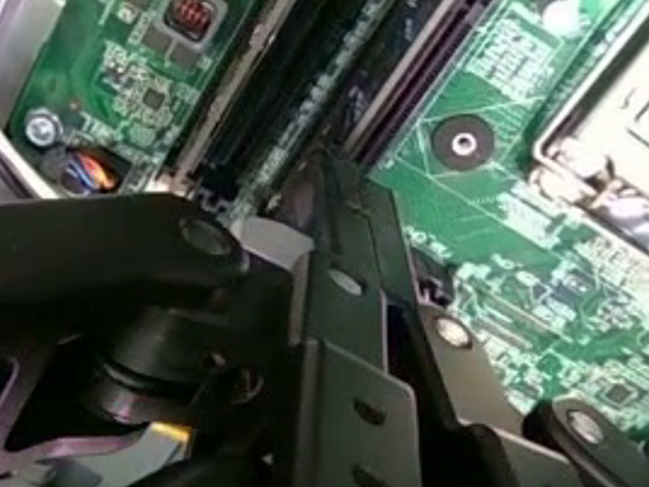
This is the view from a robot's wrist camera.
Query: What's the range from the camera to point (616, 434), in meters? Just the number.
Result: 0.126
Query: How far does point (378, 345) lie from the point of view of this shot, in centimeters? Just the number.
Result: 11.3
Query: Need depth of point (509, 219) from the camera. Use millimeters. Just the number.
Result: 200
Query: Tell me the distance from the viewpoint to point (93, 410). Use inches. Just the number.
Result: 4.4
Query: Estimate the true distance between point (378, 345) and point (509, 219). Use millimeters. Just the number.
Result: 94
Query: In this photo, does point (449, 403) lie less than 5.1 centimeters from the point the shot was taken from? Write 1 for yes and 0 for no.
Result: 0
